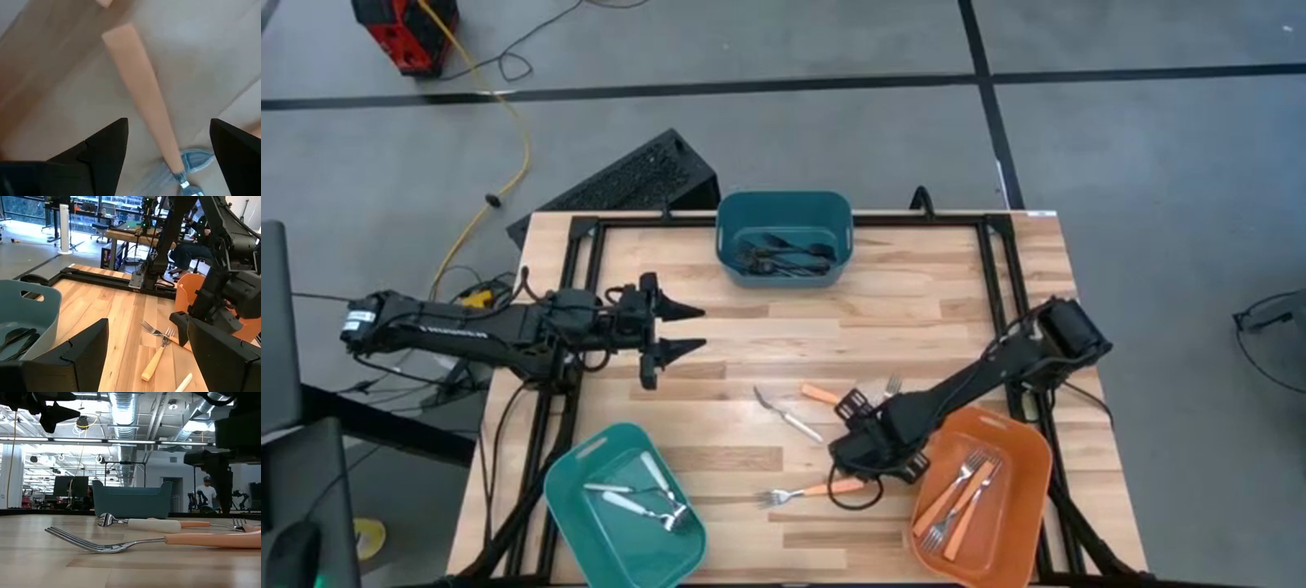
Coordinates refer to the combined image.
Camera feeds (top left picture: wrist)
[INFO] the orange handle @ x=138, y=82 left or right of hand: Left
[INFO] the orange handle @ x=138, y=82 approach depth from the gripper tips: 1.6 centimeters
